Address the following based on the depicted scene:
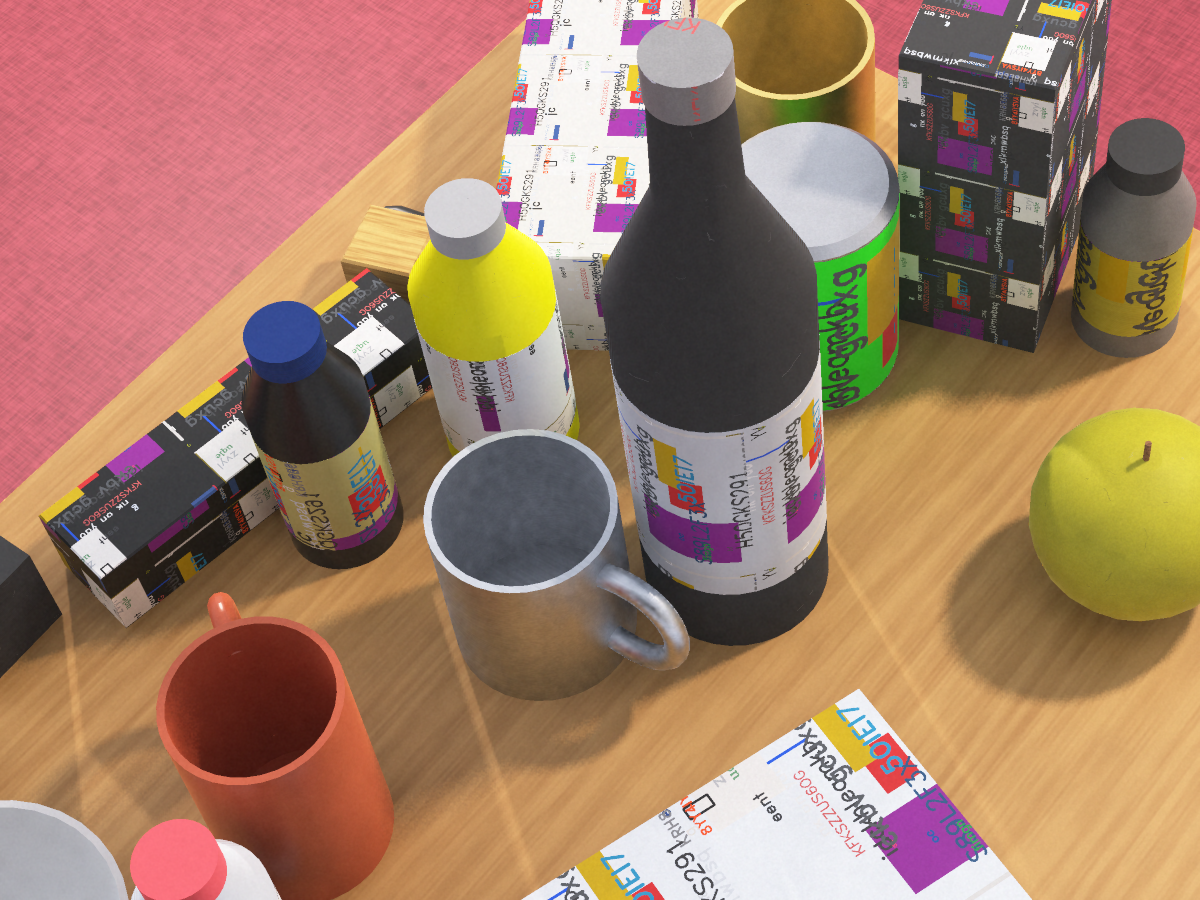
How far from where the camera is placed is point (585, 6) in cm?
108.0

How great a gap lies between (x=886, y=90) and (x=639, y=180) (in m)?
0.166

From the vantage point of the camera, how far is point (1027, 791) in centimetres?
90.7

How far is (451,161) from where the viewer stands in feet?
3.682

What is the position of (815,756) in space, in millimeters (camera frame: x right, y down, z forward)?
(82, 117, 902)

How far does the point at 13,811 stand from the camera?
0.908 metres

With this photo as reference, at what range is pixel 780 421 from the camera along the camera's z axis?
84.1cm

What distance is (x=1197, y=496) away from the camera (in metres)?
0.890

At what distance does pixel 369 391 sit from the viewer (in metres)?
1.013

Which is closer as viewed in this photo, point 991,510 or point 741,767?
point 741,767

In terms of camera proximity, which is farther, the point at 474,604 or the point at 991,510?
the point at 991,510

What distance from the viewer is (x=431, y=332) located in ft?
3.072

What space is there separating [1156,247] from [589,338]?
24.7cm

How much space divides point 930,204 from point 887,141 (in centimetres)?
13.8

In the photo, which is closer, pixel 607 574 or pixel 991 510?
pixel 607 574

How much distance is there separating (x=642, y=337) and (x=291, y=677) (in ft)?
0.663

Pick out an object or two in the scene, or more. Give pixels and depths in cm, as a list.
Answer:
- box [995,159]: 93.3 cm

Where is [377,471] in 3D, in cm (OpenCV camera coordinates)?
(-9.1, 0.9, 96.3)
